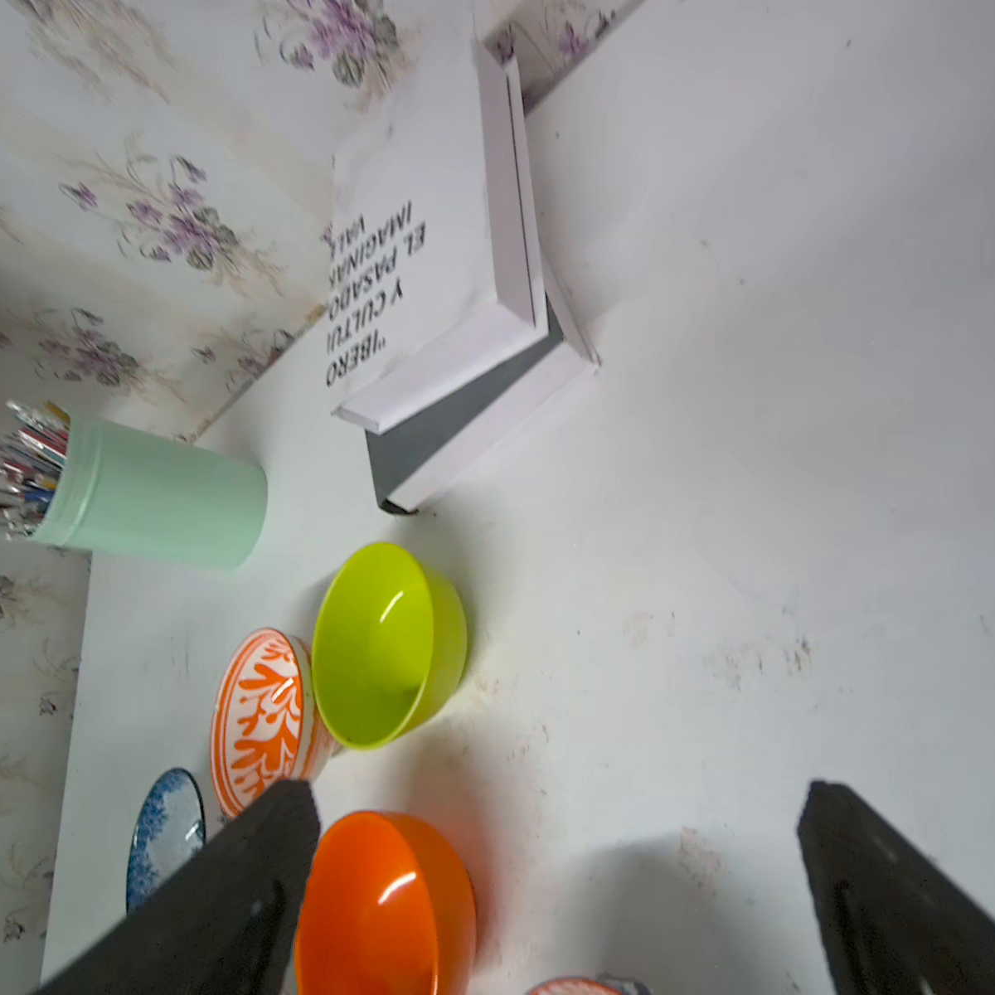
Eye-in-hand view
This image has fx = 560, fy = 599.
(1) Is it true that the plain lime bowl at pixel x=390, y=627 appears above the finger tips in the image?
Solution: Yes.
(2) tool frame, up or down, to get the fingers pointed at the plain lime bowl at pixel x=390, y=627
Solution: Down.
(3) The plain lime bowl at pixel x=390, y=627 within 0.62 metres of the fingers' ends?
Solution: Yes.
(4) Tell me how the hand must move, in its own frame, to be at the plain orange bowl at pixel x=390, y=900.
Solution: Left: 0.090 metres, then down: 0.247 metres, then forward: 0.125 metres.
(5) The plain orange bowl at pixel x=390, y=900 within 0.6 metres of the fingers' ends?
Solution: Yes.
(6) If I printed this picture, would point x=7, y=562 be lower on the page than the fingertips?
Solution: No.
